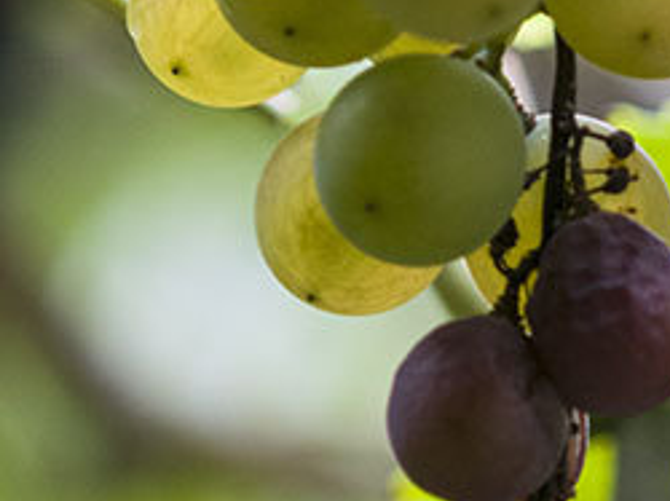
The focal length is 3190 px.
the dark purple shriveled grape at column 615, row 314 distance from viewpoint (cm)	26
